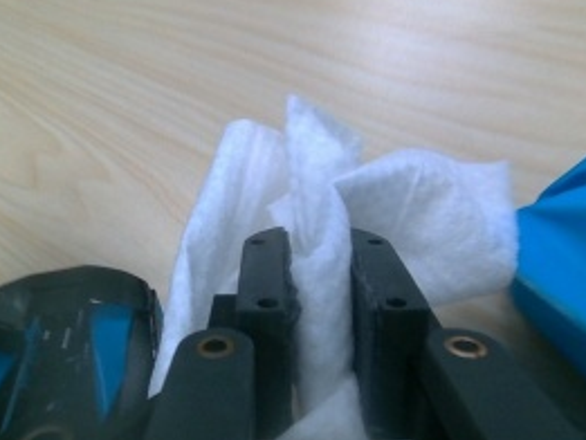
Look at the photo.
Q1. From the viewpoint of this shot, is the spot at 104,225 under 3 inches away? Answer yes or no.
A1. No

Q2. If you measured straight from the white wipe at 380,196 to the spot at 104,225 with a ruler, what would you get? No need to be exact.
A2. Approx. 5 inches

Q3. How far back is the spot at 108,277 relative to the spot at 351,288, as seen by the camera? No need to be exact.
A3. Approx. 2 inches

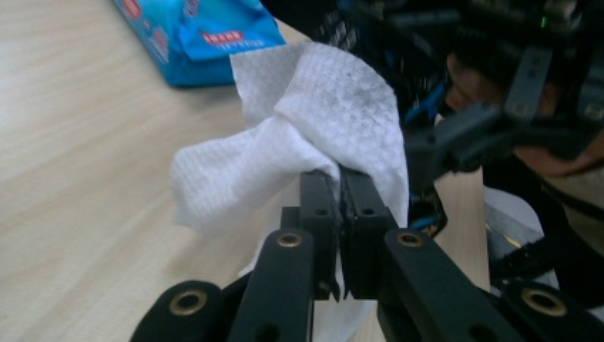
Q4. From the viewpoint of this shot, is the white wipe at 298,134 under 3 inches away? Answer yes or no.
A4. No

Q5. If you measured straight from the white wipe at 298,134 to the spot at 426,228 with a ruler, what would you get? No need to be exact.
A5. Approx. 4 inches

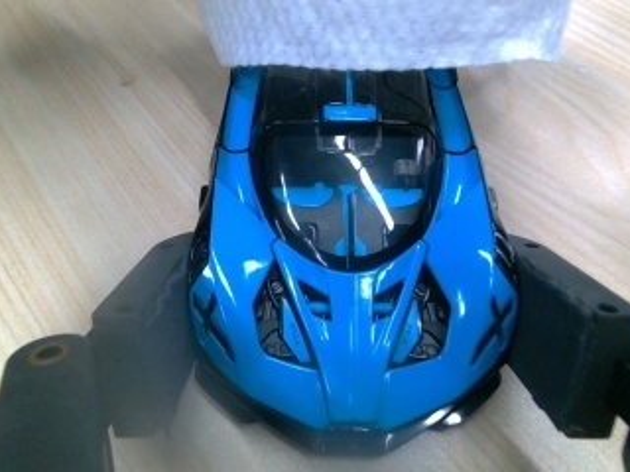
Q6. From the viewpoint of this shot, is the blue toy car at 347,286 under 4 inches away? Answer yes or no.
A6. Yes

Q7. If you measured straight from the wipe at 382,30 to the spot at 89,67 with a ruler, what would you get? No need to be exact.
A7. Approx. 4 inches

